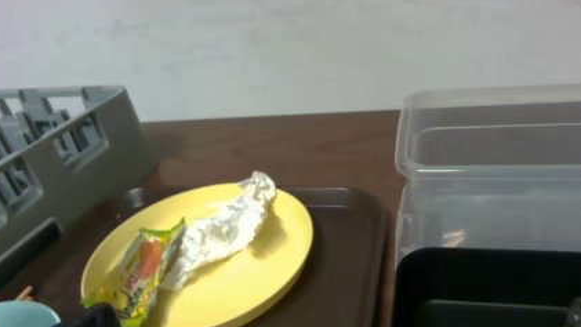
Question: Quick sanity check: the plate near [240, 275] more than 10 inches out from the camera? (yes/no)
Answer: Yes.

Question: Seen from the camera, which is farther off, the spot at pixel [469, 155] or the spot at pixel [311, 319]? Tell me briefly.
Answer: The spot at pixel [469, 155] lies farther out.

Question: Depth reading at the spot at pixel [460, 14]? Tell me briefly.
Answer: The camera is 20.8 inches from the spot at pixel [460, 14].

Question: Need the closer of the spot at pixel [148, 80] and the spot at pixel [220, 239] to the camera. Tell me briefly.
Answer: That's the spot at pixel [220, 239].

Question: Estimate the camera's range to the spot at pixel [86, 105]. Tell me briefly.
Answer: Roughly 22.4 inches from the viewpoint.

